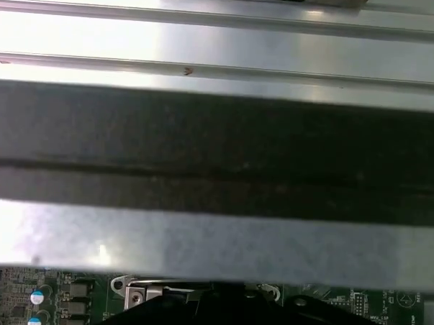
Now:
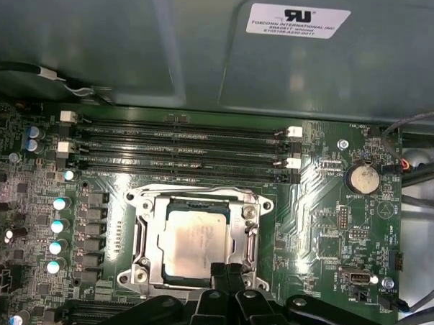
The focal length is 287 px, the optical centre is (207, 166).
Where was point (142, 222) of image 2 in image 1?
hidden
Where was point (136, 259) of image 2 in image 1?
out of view
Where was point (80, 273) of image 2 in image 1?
out of view
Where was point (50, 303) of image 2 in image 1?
out of view
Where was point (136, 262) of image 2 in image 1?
out of view
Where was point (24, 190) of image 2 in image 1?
out of view
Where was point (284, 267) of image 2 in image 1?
out of view
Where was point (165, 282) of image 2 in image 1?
out of view
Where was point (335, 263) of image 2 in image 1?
out of view
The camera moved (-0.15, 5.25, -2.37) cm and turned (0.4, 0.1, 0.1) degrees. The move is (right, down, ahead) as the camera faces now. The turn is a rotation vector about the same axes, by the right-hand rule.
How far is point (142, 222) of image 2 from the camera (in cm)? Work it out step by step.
Same point in image 1: hidden, so can't triangulate
Estimated depth: about 19.0 cm
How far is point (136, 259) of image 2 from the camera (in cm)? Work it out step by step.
Same point in image 1: out of view, so can't triangulate
Estimated depth: about 18.8 cm
